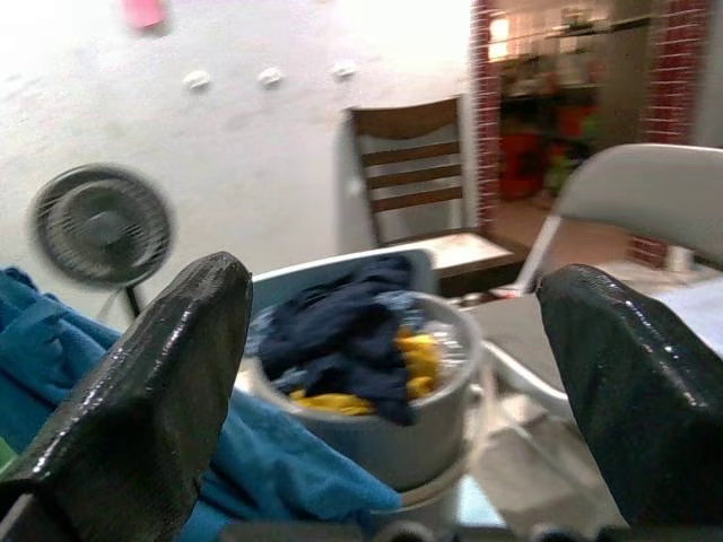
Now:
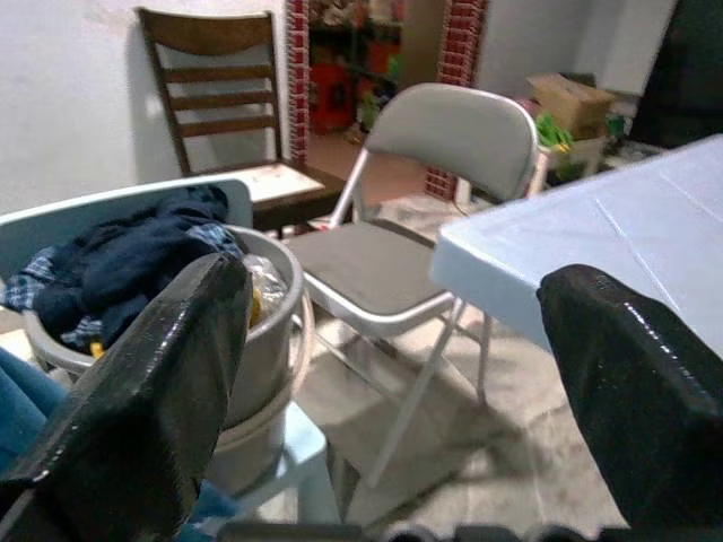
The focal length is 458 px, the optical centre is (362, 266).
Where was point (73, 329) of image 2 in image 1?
[284, 376]
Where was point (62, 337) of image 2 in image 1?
[275, 382]
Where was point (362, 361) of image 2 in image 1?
[549, 445]
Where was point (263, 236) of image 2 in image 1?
[445, 302]
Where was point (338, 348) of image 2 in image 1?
[522, 426]
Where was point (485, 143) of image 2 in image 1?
[702, 205]
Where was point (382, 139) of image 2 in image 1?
[572, 204]
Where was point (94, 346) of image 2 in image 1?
[297, 391]
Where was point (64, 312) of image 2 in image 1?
[278, 361]
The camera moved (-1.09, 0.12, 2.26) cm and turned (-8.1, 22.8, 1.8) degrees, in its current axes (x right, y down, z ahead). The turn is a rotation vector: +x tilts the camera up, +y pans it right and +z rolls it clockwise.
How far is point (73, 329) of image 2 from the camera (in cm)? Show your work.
Match in image 1: (284, 376)
Lens distortion: small
Without the rotation = (284, 376) rotated by (8.1, -22.8, -1.8) degrees = (79, 327)
Disparity in x = 79 − 73 = 6 px, too small to triangulate
Depth by eye ≈ 52.8 cm
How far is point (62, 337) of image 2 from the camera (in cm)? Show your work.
Match in image 1: (275, 382)
Lens distortion: small
Without the rotation = (275, 382) rotated by (8.1, -22.8, -1.8) degrees = (68, 334)
Disparity in x = 68 − 62 = 6 px, too small to triangulate
Depth by eye ≈ 52.7 cm
